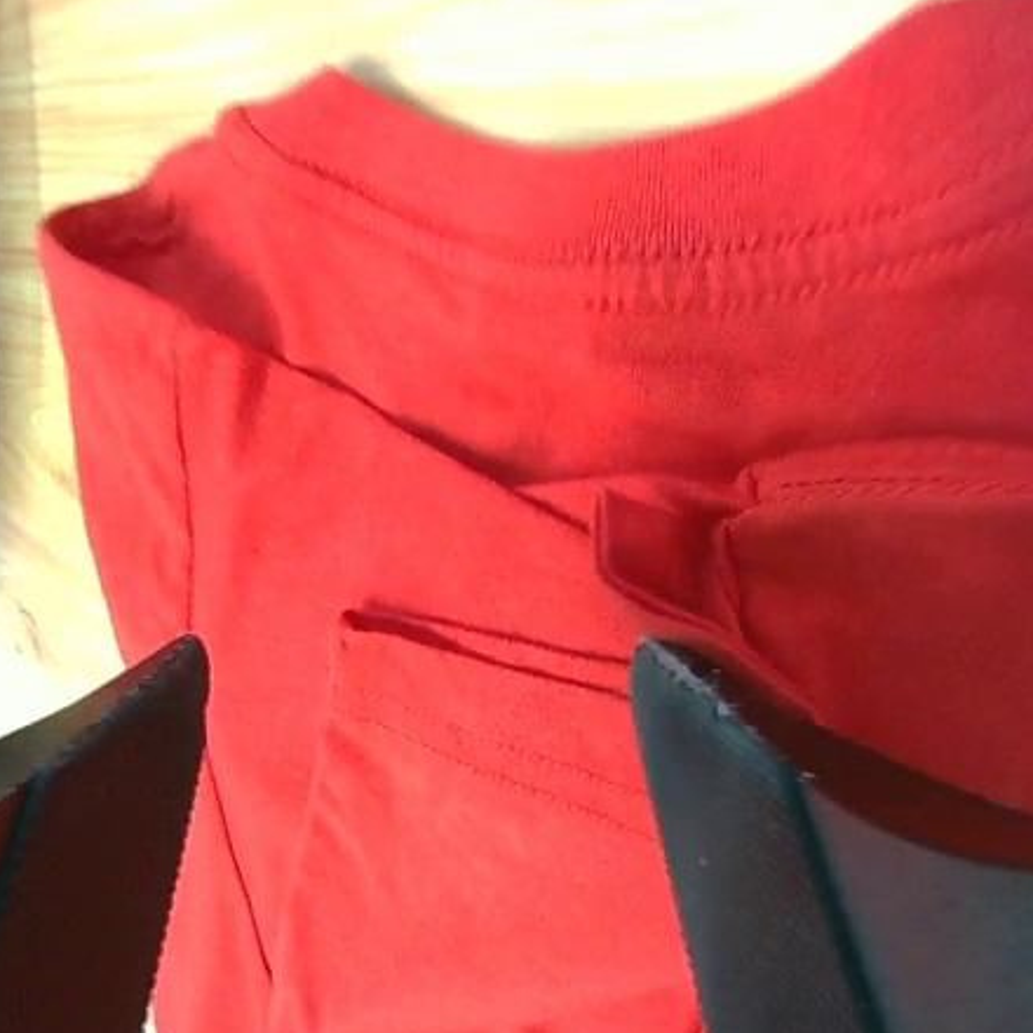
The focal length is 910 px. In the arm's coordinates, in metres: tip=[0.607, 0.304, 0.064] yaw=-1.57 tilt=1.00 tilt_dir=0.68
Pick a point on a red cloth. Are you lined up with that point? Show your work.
Red cloth: at (801, 386)
Spot straight below the gripper: (529, 627)
Offset right in the image ≈ 0.048 m
Offset up in the image ≈ 0.044 m
Image right, in the arm's axes = (cos(yaw), sin(yaw)) = (cos(-1.57), sin(-1.57)) = (0.001, -1.000)
Image up, in the arm's axes = (-sin(yaw), cos(yaw)) = (1.000, 0.001)
Move = offset right × image right + offset up × image up = 0.048 × (0.001, -1.000) + 0.044 × (1.000, 0.001) = (0.044, -0.048) m
New position = tip + move = (0.607, 0.304) + (0.044, -0.048) = (0.651, 0.256) m
Length of the move = √(0.044² + (-0.048)²) = 0.065 m
Lined up (within 0.02 m)? 0.065 ≥ 0.02, so no
